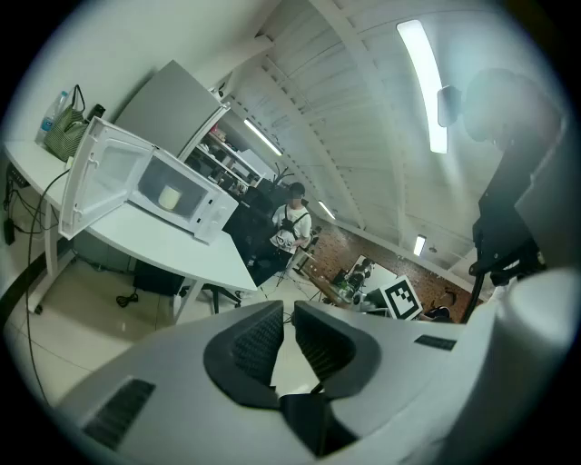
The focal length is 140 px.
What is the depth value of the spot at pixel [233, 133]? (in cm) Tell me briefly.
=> The spot at pixel [233, 133] sits 327.3 centimetres from the camera.
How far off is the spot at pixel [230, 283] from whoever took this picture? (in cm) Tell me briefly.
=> From where the picture was taken, the spot at pixel [230, 283] is about 50.5 centimetres away.
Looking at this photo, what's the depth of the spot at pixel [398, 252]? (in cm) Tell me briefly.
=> Along the camera's viewing axis, the spot at pixel [398, 252] is 398.3 centimetres out.
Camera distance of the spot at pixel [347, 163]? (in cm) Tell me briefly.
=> From where the picture was taken, the spot at pixel [347, 163] is about 277.3 centimetres away.
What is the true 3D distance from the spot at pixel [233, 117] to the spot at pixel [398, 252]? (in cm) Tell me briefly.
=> Between the spot at pixel [233, 117] and the spot at pixel [398, 252], the distance is 658.5 centimetres.
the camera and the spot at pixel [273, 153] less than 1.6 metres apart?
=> no
